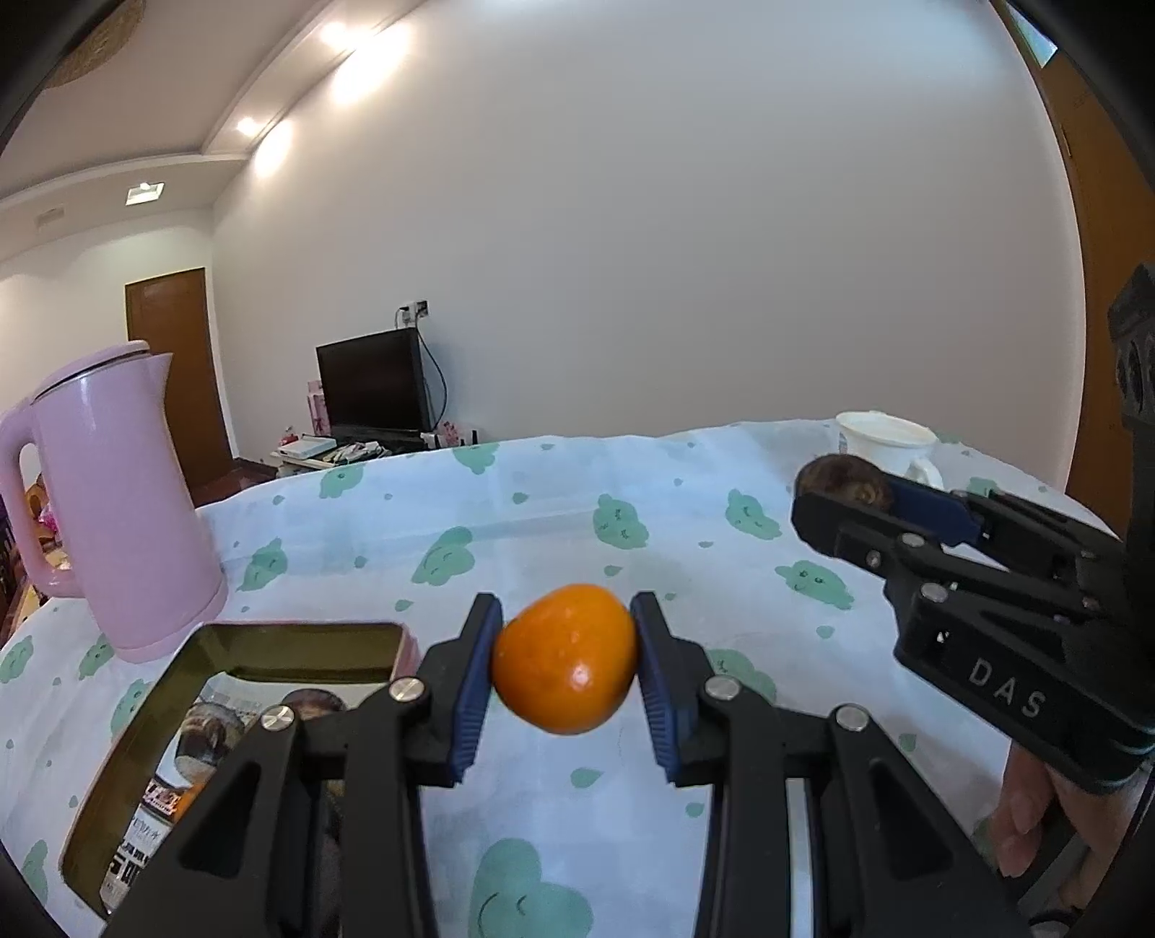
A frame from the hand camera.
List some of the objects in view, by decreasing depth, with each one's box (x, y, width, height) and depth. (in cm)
black television: [316, 328, 117, 112]; 178.9 cm
white ceramic mug: [836, 411, 108, 78]; 27.5 cm

